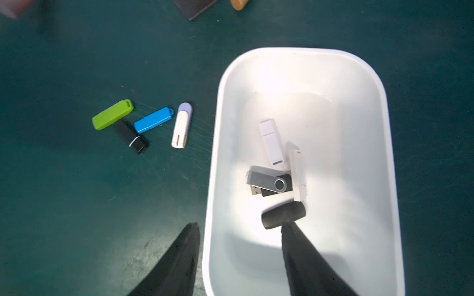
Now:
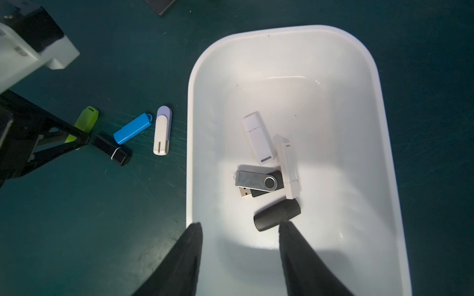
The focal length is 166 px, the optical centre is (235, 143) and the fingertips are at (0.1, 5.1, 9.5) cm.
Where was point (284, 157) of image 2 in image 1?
[294, 163]
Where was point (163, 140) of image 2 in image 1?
[182, 134]
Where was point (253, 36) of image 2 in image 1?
[279, 52]
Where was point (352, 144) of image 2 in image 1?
[357, 157]
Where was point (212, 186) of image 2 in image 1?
[226, 182]
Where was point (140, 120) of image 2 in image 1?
[162, 113]
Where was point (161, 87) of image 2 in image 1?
[184, 85]
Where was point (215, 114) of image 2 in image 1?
[235, 117]
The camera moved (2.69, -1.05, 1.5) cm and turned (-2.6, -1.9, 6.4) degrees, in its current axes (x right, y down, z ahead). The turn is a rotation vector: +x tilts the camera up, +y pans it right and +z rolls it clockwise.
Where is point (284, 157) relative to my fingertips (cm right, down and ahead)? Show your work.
Match in image 1: (294, 163)
Lens distortion: small
Corrected for the turn = (294, 163) rotated by (2.6, 1.9, -6.4) degrees = (302, 149)
Disparity in x = 302 - 284 = 18 px
Pixels from centre = 302 - 235 = 67 px
Depth = (focal length * move right - pixels from centre * move ahead) / disparity = (166 * 2.69 - 67 * 1.5) / 18 = (446.54 - 100.5) / 18 = 346.04 / 18 = 19.2 cm
Right of the camera = (x - centre x) * depth / focal length = (284 - 235) * 19.2 / 166 = 5.7 cm
Down from the camera = (y - centre y) * depth / focal length = (157 - 143) * 19.2 / 166 = 1.6 cm
Offset = (right, down, depth) - fingertips = (5.7, 1.6, 19.2) - (0.1, 5.1, 9.5) = (5.6, -3.5, 9.7) cm
If I closed now, would that point be between the fingertips? no
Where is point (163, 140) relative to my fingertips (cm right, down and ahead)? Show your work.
Match in image 1: (182, 134)
Lens distortion: small
Corrected for the turn = (182, 134) rotated by (2.6, 1.9, -6.4) degrees = (187, 132)
Disparity in x = 187 - 163 = 24 px
Pixels from centre = 187 - 235 = -48 px
Depth = (focal length * move right - pixels from centre * move ahead) / disparity = (166 * 2.69 - (-48) * 1.5) / 24 = (446.54 - (-72)) / 24 = 518.54 / 24 = 21.6 cm
Right of the camera = (x - centre x) * depth / focal length = (163 - 235) * 21.6 / 166 = -9.4 cm
Down from the camera = (y - centre y) * depth / focal length = (140 - 143) * 21.6 / 166 = -0.4 cm
Offset = (right, down, depth) - fingertips = (-9.4, -0.4, 21.6) - (0.1, 5.1, 9.5) = (-9.5, -5.5, 12.1) cm
If I closed now, would that point be between the fingertips? no
